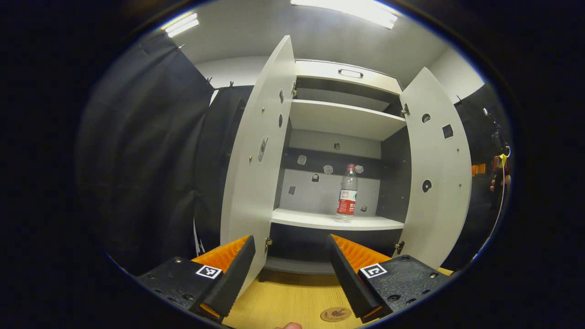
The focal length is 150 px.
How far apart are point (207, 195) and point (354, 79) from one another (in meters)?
1.178

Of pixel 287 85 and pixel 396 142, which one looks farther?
pixel 396 142

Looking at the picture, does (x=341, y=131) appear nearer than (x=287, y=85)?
No

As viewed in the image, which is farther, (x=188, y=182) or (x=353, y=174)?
(x=188, y=182)

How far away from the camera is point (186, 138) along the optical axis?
76.3cm

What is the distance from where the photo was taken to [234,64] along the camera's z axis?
3.871ft

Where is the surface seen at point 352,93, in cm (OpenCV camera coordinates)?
(28.8, -39.2, 57.4)

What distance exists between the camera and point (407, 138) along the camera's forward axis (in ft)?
1.449

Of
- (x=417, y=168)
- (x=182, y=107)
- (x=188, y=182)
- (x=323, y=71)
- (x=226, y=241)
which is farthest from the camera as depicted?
(x=188, y=182)

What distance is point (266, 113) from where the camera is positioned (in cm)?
26.3

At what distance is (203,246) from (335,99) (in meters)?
1.449

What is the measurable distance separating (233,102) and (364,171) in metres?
1.088

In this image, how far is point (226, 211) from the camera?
171mm

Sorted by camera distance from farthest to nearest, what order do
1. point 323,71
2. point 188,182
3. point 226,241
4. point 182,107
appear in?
point 188,182, point 182,107, point 323,71, point 226,241

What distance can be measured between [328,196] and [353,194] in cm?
22.7

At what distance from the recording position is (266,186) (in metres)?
0.331

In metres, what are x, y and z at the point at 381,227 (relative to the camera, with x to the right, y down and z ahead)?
(0.298, 0.234, 0.380)

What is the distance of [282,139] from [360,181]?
48.1 cm

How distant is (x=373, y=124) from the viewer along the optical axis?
53.5cm

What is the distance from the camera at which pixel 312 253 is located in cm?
53.1

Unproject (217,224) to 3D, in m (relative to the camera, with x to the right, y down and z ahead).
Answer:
(-0.550, 0.493, 0.902)

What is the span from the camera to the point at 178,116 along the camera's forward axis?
0.646 metres

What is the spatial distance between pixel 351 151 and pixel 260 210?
56.7cm
